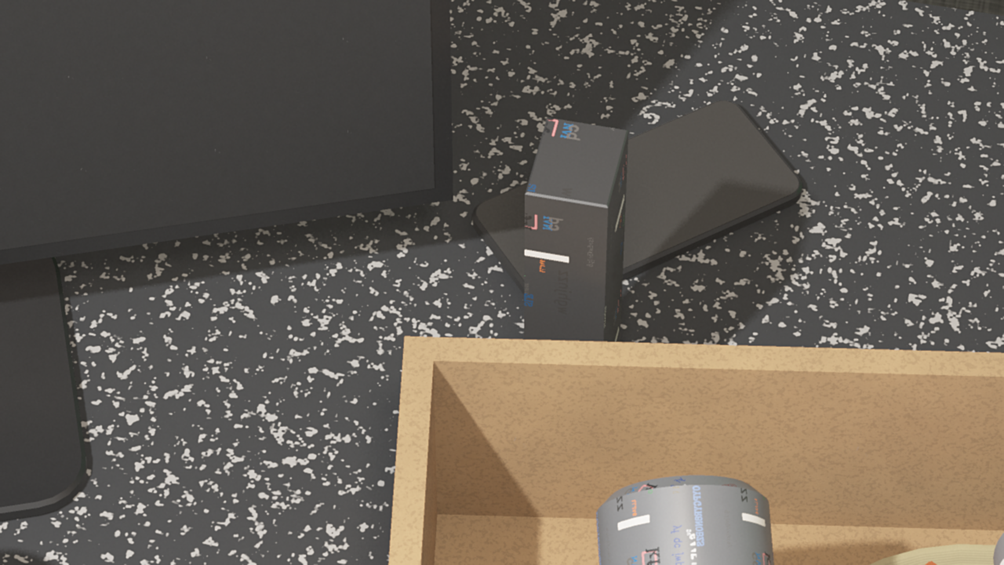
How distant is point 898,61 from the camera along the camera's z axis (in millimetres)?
1852

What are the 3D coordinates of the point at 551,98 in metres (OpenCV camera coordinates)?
(0.026, -0.097, 1.835)

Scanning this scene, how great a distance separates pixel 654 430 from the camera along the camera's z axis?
160.3 cm

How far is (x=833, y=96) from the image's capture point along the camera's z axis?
1836 mm

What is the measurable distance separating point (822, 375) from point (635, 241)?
0.217 meters

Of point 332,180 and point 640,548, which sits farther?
point 332,180

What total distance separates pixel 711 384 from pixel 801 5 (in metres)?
0.366

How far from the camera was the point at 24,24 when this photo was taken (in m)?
1.524

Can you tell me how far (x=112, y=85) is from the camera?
1564 millimetres

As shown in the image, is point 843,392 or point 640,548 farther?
point 843,392

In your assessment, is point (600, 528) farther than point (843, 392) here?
No

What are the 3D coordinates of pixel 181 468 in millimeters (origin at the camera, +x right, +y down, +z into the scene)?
(-154, 90, 1681)

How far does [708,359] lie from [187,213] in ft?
0.849

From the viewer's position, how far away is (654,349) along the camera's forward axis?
1.574 m

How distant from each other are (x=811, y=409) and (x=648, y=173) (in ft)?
0.793

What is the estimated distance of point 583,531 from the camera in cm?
165.3

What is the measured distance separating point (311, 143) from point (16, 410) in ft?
0.678

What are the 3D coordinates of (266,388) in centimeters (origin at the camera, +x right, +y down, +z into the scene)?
(-11.5, 5.2, 171.2)

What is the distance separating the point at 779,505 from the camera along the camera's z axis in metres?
1.645

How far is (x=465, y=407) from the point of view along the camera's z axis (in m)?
1.595

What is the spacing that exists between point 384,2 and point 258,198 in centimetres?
13.5
